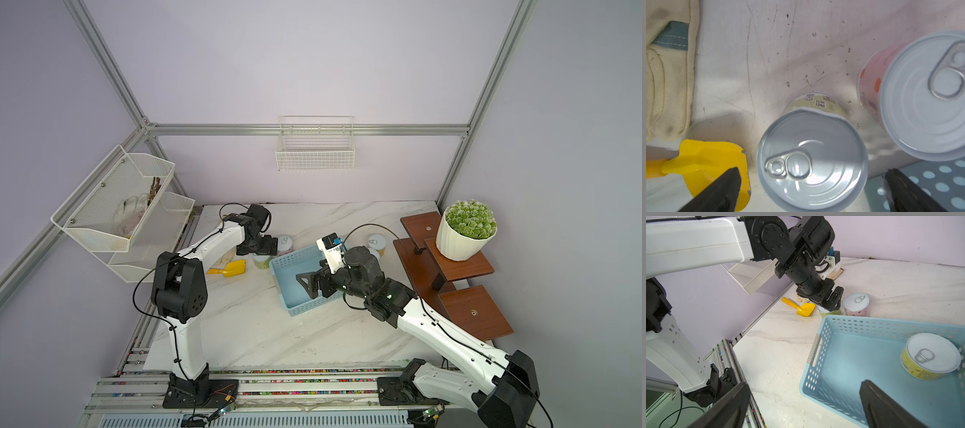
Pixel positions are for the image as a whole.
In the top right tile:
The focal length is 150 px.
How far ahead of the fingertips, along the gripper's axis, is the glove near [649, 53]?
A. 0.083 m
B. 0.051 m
A
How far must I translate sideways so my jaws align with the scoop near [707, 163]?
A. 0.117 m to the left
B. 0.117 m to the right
A
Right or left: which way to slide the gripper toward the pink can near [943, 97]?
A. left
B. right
B
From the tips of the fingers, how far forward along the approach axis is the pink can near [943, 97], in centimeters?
1.8 cm
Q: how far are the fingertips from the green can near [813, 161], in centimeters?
0.9 cm
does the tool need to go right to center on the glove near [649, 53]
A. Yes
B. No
B
